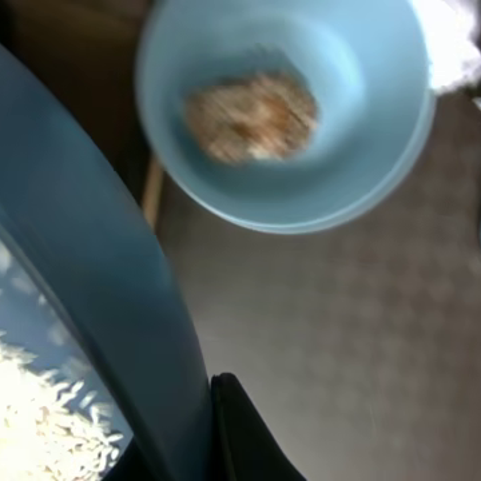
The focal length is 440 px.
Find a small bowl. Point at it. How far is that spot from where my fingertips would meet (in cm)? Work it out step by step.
Where the fingertips would meet: pixel (198, 395), depth ≈ 9.5 cm
Small bowl: pixel (346, 44), depth ≈ 20.6 cm
Forward = object depth - fingertip depth = 20.6 - 9.5 = 11.1 cm
Right of the fingertips ≈ 7.0 cm
Down from the fingertips ≈ -12.8 cm
Straight-line distance = sqrt(forward^2 + right^2 + down^2) = sqrt(11.1^2 + 7.0^2 + (-12.8)^2) = 18.3 cm
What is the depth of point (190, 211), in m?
0.228
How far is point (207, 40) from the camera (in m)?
0.213
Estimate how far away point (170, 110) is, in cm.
19.2
